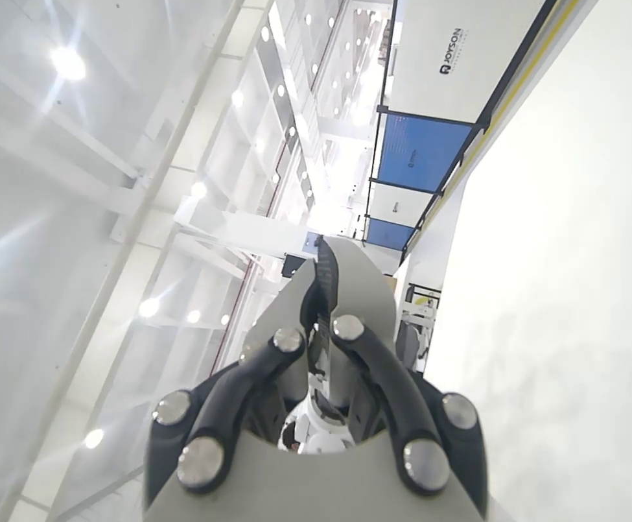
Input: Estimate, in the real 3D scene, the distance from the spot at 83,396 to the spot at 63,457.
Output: 1.04 m
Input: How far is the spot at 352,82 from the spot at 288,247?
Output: 5.96 m
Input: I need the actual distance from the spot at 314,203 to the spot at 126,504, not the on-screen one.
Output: 8.64 m
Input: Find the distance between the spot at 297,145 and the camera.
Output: 9.16 m
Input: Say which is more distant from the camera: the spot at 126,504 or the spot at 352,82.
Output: The spot at 352,82
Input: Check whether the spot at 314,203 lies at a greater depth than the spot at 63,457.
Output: Yes
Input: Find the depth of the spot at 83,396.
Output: 5.54 m
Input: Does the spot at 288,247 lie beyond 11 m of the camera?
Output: No
